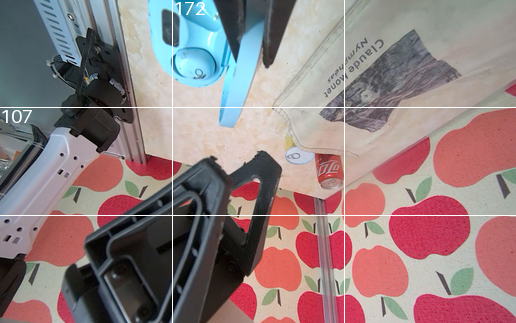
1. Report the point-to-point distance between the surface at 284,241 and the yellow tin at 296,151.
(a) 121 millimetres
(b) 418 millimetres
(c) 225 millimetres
b
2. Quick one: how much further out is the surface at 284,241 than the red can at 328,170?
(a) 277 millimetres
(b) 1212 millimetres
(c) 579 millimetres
a
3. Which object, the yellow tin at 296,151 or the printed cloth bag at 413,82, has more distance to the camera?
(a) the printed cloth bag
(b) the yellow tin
b
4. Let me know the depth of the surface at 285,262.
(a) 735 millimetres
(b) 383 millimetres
a
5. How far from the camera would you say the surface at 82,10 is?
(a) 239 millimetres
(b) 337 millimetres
b
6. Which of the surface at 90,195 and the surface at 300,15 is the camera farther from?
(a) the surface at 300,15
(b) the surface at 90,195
b
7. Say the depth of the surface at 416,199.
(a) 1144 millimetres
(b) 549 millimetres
b
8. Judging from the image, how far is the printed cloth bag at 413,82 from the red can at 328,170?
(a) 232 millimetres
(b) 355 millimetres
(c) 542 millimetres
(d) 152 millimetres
a
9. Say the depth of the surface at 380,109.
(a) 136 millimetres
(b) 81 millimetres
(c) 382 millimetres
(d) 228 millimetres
c
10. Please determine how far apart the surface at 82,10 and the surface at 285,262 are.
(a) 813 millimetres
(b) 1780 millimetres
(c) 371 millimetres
a
